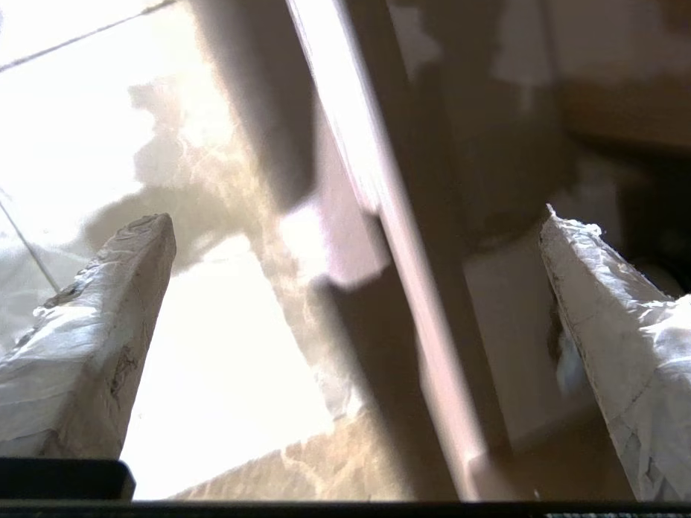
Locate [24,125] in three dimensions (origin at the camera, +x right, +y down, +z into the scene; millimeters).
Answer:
(-330, -137, 472)

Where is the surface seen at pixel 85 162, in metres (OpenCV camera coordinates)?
(-0.279, -0.103, 0.497)

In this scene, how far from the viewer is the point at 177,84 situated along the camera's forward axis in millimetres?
498

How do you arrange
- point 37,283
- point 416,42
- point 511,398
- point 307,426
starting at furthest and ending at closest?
point 307,426 > point 37,283 > point 511,398 > point 416,42

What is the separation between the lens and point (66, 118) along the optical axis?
480mm

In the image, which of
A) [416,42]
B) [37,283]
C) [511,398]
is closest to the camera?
[416,42]

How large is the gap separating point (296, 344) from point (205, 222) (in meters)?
0.198

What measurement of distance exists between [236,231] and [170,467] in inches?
13.55

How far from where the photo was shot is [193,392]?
611mm

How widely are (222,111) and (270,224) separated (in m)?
0.139

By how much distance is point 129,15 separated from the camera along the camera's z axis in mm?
468

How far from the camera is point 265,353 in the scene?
0.618 meters

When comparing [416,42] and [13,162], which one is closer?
[416,42]

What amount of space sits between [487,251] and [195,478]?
0.530m

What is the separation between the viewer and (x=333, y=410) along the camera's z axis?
67.2 cm

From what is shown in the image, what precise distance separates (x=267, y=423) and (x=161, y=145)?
389 mm

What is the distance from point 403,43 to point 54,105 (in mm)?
377

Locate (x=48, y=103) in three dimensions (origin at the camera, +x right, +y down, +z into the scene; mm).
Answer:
(-304, -159, 472)

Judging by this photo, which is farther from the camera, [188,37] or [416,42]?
[188,37]

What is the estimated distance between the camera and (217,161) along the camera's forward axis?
0.532 m

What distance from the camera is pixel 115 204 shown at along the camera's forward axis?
517 millimetres

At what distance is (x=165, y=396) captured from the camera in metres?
0.602

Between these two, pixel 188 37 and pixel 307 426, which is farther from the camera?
pixel 307 426
